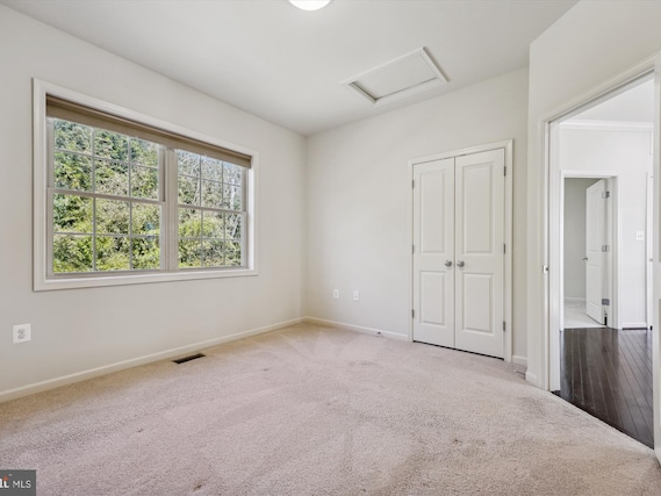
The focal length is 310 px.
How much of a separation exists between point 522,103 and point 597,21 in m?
0.93

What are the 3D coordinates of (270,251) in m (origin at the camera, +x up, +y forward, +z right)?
(-0.04, 4.11, -0.80)

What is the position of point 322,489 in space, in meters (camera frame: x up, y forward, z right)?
(-1.06, 1.37, -0.04)

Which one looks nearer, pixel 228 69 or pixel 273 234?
pixel 228 69

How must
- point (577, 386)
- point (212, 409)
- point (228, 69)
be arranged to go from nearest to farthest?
point (212, 409)
point (577, 386)
point (228, 69)

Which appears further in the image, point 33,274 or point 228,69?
point 228,69

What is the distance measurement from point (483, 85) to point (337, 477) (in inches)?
138

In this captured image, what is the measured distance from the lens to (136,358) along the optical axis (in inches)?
109

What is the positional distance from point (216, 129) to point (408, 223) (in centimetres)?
242

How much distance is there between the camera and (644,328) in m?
4.21

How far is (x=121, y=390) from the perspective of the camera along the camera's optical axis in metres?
2.30

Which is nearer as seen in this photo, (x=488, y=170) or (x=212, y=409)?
(x=212, y=409)

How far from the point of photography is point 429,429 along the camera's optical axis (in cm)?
184

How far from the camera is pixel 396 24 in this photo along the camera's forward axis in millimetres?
2335

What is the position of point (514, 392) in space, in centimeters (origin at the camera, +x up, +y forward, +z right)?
(-107, 232, 136)

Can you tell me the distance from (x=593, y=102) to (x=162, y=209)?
11.7 feet

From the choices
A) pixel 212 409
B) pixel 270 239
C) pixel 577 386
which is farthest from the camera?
pixel 270 239

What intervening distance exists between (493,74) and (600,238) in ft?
10.7

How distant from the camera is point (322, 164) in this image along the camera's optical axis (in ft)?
14.6

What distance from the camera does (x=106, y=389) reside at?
2318mm

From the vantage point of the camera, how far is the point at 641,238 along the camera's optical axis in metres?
4.25

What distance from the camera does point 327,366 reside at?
9.29 feet

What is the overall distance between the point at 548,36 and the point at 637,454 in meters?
2.78
